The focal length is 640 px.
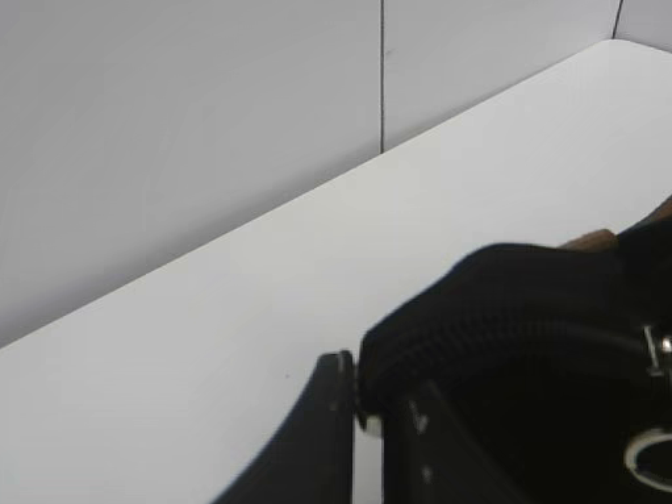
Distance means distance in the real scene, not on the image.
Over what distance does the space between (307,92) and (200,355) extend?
244mm

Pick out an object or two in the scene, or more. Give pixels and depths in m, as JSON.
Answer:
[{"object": "white panelled wall", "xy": [200, 95], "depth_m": 0.475}]

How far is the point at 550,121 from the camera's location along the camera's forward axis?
0.640m

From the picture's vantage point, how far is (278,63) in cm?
50.7

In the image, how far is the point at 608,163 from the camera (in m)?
0.579

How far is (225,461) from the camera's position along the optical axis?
355mm

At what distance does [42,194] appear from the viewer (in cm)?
43.3

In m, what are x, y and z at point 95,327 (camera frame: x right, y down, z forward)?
(-0.156, 0.048, 0.430)

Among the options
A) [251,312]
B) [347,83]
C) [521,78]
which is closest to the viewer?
[251,312]

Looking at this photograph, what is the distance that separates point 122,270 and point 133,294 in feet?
0.157

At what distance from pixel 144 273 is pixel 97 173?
8.9 cm

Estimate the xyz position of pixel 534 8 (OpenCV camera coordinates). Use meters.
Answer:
(0.213, -0.262, 0.683)

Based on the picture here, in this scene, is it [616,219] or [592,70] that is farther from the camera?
[592,70]

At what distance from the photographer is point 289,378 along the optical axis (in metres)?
0.397

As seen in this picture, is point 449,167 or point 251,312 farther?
point 449,167

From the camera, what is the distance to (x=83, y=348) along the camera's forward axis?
0.416m

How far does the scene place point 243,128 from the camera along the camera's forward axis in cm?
51.6

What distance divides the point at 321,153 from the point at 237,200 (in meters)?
0.093
